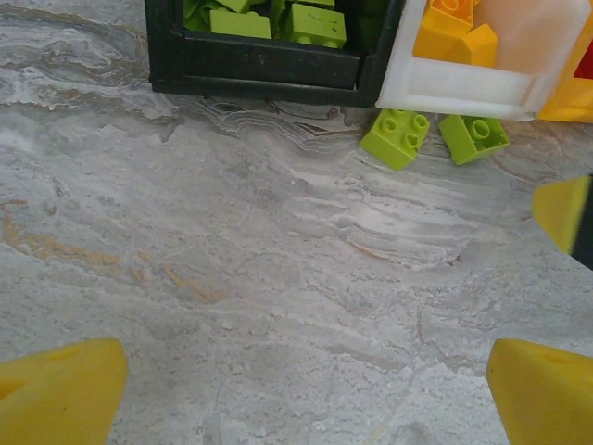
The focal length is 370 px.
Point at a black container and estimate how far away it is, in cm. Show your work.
Position in the image: (192, 62)
Opposite edges: (149, 53), (389, 53)
Apparent size = 389 - 149 = 240 px
Physical size: about 11.9 cm
Depth = focal length * physical size / apparent size = 370 * 11.9 / 240 = 18.3 cm
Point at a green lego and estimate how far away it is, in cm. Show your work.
Position in the image: (394, 139)
Opposite edges: (381, 159), (413, 112)
Apparent size = sqrt((413 - 381)^2 + (159 - 112)^2) = 57 px
Physical size: about 3.5 cm
Depth = focal length * physical size / apparent size = 370 * 3.5 / 57 = 22.7 cm
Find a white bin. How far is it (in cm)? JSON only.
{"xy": [538, 31], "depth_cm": 23.0}
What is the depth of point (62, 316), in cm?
15.8
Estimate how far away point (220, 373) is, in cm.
17.1
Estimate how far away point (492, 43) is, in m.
0.246
